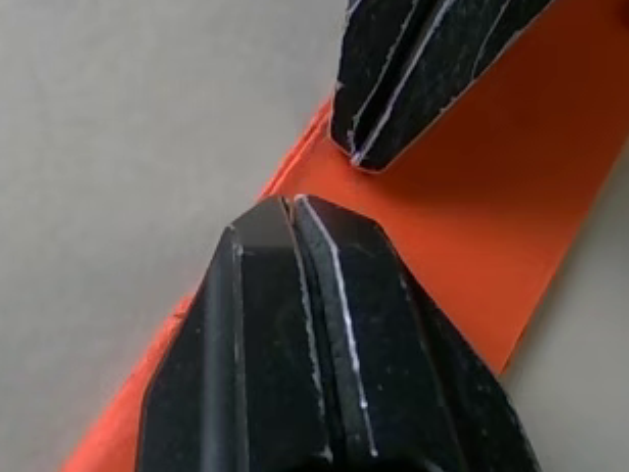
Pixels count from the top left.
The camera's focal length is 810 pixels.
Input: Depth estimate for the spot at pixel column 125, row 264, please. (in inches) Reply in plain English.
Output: That's 4.1 in.
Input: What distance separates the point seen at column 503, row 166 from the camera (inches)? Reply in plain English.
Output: It's roughly 4.4 in from the lens.
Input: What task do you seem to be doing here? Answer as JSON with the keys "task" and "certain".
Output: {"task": "handling or folding a flat orange piece of material", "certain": false}
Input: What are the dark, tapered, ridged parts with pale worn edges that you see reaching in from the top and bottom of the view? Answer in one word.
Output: Fingers
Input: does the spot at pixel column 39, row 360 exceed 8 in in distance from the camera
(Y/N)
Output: N
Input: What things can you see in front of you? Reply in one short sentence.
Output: I can see my two black gripper fingers and a flat orange piece of folded material on a plain grey surface.
